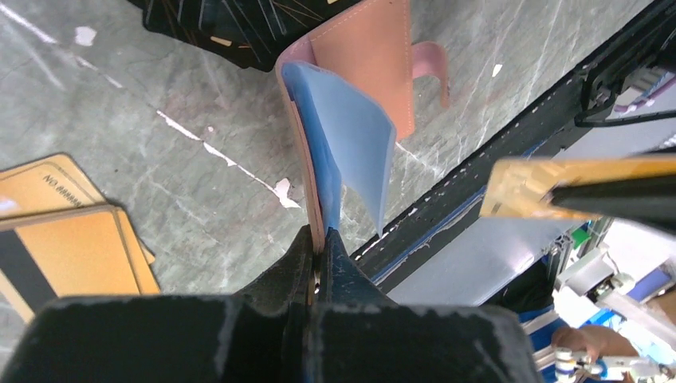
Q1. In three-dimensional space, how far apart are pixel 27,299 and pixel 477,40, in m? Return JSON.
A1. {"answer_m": 0.297}

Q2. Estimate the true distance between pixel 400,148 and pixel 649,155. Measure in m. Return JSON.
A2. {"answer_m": 0.160}

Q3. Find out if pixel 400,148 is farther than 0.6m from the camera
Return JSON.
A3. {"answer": false}

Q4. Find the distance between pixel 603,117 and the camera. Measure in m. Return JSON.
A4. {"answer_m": 0.387}

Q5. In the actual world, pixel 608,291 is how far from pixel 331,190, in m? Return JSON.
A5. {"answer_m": 1.051}

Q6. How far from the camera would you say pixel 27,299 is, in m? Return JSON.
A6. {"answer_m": 0.177}

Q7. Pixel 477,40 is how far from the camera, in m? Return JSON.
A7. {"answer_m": 0.219}

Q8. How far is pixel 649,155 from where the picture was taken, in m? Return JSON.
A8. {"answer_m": 0.105}

